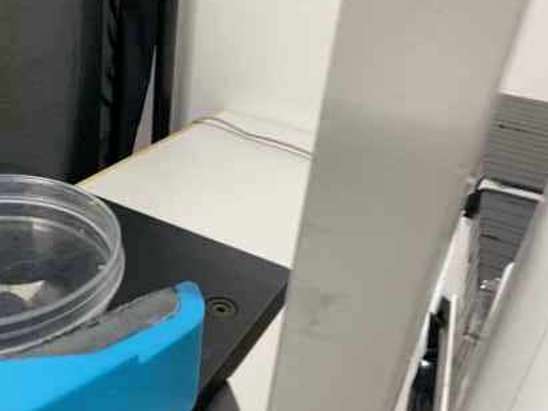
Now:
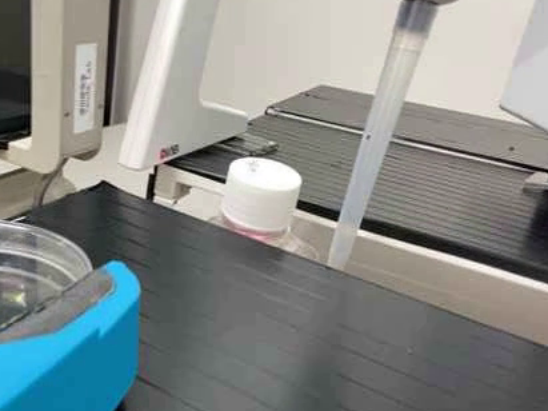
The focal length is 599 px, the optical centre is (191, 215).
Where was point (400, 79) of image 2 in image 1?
out of view
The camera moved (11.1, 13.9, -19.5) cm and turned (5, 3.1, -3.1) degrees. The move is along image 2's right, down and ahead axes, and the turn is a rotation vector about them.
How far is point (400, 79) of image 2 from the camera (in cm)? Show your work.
In image 1: out of view, so can't triangulate
Estimated depth ≈ 28.6 cm
